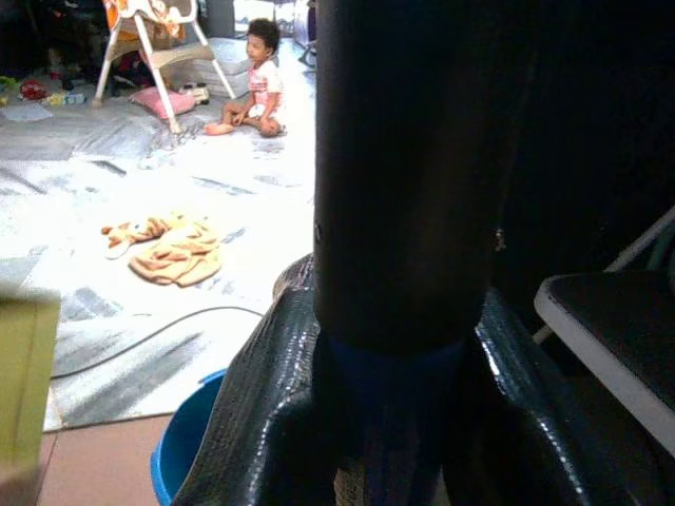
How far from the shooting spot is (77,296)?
1.203 m

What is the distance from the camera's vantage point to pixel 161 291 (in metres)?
1.246

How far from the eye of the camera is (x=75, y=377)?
99.2cm

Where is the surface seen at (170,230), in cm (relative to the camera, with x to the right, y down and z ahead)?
(-54.9, -6.0, 143.1)

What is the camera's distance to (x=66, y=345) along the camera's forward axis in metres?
1.065

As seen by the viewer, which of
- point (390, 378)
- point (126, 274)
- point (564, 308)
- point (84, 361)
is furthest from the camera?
point (126, 274)

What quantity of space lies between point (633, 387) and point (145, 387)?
94.2cm

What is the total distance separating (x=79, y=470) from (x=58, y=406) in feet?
0.549

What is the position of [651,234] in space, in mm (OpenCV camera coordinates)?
(590, -26, 801)

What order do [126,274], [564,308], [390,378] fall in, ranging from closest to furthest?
[390,378], [564,308], [126,274]

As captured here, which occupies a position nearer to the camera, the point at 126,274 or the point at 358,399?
the point at 358,399

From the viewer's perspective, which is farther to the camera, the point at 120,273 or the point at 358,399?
the point at 120,273

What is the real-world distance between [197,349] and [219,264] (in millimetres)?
347

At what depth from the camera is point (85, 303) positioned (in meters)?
1.187

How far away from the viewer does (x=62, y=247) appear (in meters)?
1.380

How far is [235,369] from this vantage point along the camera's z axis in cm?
6.1

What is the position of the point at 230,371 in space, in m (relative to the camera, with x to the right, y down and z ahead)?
(-0.015, 0.018, 0.062)

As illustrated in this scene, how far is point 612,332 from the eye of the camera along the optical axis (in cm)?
63.8

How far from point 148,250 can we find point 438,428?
4.589 ft

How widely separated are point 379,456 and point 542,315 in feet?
2.452

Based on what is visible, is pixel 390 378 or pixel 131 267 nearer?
pixel 390 378

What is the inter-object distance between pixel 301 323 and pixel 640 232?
98.7 centimetres

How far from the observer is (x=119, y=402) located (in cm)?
95.3
